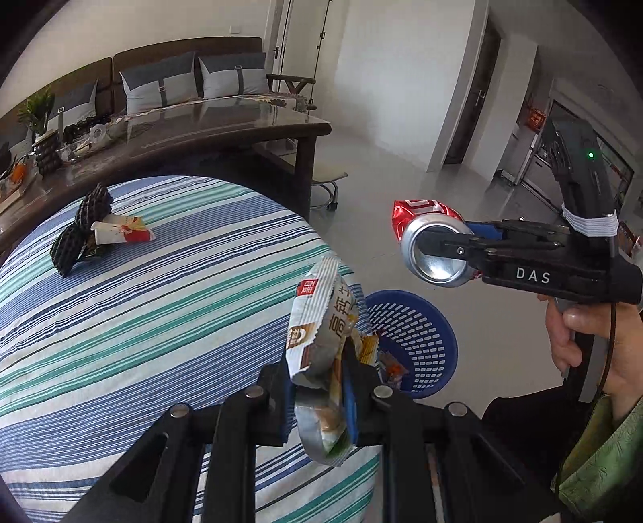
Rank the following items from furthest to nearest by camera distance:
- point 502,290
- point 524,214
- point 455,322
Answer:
1. point 524,214
2. point 502,290
3. point 455,322

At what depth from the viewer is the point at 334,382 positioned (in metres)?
0.094

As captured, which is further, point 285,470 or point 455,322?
point 455,322

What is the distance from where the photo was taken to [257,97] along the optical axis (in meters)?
1.405

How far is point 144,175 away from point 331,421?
554mm

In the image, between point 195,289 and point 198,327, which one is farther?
point 195,289

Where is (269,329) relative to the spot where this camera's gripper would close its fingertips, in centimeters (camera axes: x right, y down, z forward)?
(-4.0, 0.9, 7.5)

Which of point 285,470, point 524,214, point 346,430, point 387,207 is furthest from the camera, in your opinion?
point 524,214

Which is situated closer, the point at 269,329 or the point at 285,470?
the point at 285,470

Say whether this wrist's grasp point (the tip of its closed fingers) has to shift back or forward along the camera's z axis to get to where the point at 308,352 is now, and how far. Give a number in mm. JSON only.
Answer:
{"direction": "back", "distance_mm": 43}

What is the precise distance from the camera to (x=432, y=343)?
1.770ft

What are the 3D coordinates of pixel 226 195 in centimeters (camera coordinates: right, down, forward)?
(-13.8, -12.5, 34.2)

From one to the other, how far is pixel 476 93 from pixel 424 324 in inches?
119.54

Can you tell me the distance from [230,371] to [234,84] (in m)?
2.034

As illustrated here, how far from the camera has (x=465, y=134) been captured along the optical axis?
2.245m

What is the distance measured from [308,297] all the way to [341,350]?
0.092 feet

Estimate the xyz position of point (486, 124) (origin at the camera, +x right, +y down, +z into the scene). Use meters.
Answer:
(2.112, -1.904, 2.090)

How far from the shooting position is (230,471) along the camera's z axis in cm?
4.3

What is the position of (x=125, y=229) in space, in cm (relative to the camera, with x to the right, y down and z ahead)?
(-22.5, -5.6, 22.1)

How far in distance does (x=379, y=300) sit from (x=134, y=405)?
0.498 meters

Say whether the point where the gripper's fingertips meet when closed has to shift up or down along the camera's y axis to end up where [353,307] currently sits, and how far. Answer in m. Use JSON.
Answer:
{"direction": "up", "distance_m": 0.020}

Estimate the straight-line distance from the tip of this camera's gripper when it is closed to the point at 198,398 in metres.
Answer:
0.106

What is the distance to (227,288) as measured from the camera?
0.744 ft

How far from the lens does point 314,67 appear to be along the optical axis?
6.973 feet

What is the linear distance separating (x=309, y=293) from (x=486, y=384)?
895 millimetres

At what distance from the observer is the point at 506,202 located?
2.080 metres

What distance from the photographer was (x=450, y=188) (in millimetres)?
1809
